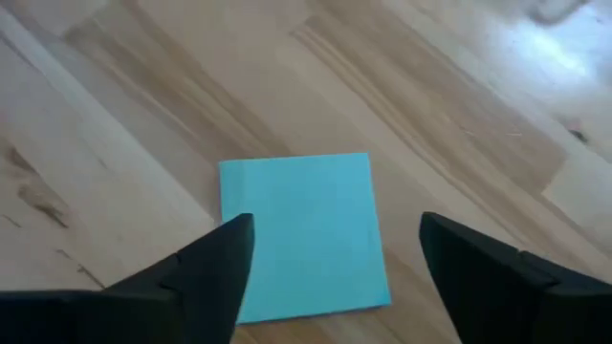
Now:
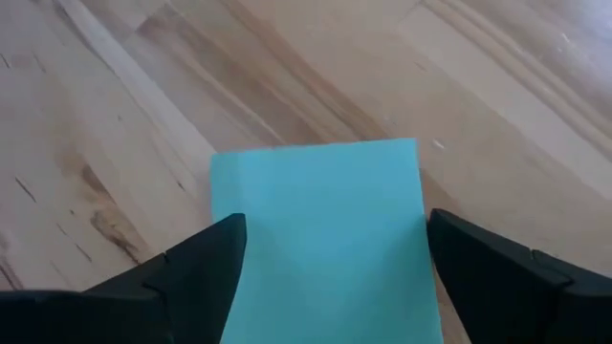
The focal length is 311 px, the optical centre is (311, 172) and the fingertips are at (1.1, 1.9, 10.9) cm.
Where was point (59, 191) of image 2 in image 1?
out of view
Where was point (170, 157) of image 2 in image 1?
[94, 142]
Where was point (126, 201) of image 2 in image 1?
[52, 177]
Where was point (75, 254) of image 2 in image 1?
[5, 222]
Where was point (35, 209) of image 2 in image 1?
out of view
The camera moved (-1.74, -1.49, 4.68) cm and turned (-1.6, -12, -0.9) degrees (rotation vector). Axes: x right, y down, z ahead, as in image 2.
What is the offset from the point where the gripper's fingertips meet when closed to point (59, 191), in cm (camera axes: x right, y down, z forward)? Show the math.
Same point in image 1: out of view, so can't triangulate
Depth by eye ≈ 12.0 cm
Right of the camera ≈ -9.9 cm
Down from the camera ≈ 0.7 cm
Offset = (right, down, depth) - fingertips = (-9.9, 0.7, 12.0) - (1.1, 1.9, 10.9) = (-11.0, -1.2, 1.1) cm
If I closed now, would that point be between the fingertips? no
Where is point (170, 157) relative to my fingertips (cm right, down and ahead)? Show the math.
Same point in image 1: (94, 142)
Lens distortion: small
With the camera's turn undone = (94, 142) rotated by (1.6, 12, 0.9) degrees = (180, 134)
Shift in y = 134 - 157 = -23 px
Pixels from centre = 134 - 172 = -38 px
Depth = (focal length · move down - pixels from centre · move ahead) / shift = (311 · (-1.49) - (-38) · 4.68) / (-23) = (-463.39 - (-177.84)) / (-23) = -285.55 / (-23) = 12.4 cm
Right of the camera = (x - centre x) · depth / focal length = (170 - 311) · 12.4 / 311 = -5.6 cm
Down from the camera = (y - centre y) · depth / focal length = (157 - 172) · 12.4 / 311 = -0.6 cm
Offset = (right, down, depth) - fingertips = (-5.6, -0.6, 12.4) - (1.1, 1.9, 10.9) = (-6.7, -2.5, 1.5) cm
If I closed now, would that point be between the fingertips? no
